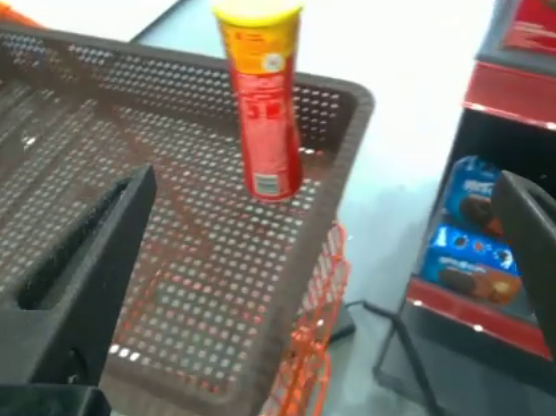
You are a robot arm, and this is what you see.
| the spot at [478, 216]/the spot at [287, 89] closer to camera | The spot at [287, 89]. |
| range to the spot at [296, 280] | 13.0 inches. |
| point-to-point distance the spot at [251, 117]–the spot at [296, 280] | 5.4 inches. |
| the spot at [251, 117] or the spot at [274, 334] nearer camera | The spot at [274, 334]. |
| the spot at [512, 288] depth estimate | 24.7 inches. |
